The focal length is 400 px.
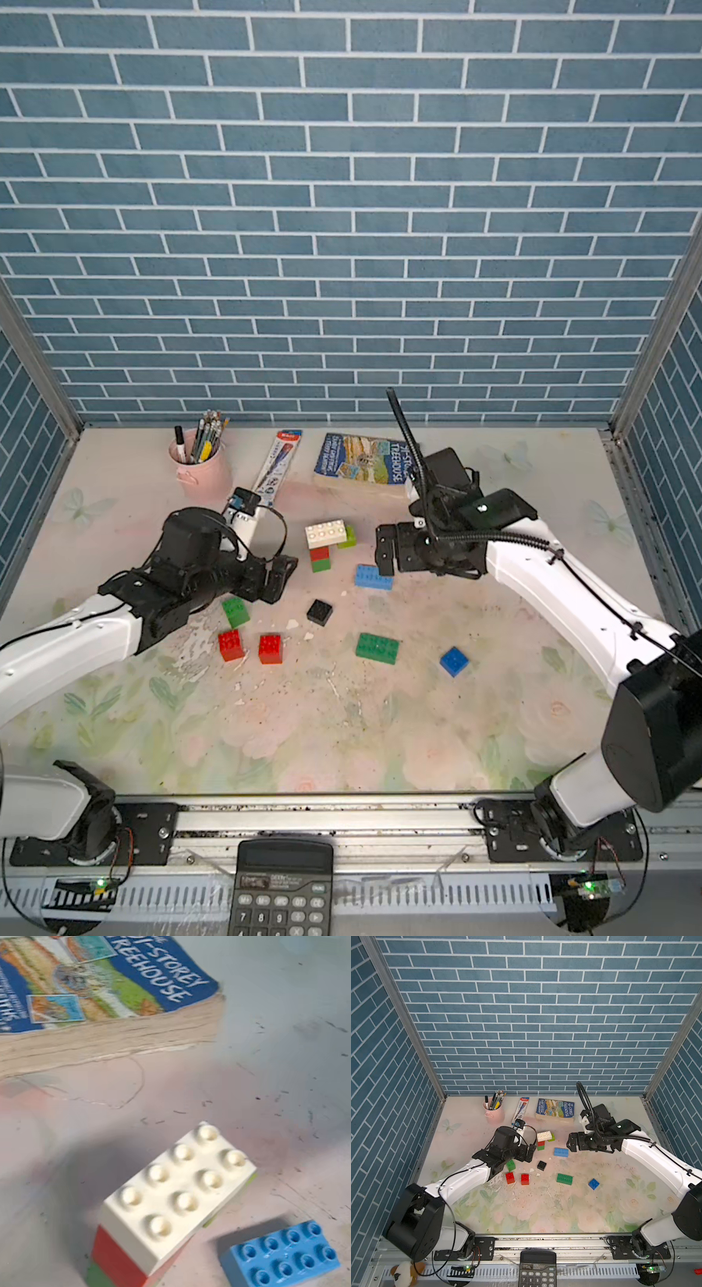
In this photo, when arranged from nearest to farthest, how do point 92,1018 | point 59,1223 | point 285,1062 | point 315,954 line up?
point 59,1223 < point 92,1018 < point 285,1062 < point 315,954

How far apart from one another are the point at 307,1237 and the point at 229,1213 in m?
0.050

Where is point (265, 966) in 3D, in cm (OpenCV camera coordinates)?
(8.4, -13.0, 47.5)

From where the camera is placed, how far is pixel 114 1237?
168 mm

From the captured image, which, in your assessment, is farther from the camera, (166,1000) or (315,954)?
(315,954)

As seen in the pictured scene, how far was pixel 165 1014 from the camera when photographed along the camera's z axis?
33.3 cm

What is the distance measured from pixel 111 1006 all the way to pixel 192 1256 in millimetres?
185

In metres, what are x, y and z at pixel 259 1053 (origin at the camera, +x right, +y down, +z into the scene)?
(0.068, -0.042, 0.390)

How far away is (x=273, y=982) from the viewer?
46.0cm

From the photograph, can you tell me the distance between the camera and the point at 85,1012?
0.314 metres

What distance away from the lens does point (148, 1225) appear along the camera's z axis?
15.4 centimetres

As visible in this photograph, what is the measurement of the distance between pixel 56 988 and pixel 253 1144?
0.624 ft

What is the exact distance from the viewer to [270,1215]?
29.1 cm

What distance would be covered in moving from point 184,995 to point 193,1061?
0.048 meters

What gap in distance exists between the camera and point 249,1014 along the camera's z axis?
420 mm

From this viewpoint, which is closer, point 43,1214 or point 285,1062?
point 43,1214

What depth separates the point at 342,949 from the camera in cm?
53.1

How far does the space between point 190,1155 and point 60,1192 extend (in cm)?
11.7

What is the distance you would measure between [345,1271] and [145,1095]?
182mm

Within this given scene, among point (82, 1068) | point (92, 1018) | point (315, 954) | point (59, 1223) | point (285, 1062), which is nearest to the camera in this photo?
point (59, 1223)

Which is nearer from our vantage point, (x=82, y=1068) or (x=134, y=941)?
(x=82, y=1068)

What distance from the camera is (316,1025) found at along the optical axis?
43.4 centimetres

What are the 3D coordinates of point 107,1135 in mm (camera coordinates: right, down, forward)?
(-51, 17, 296)
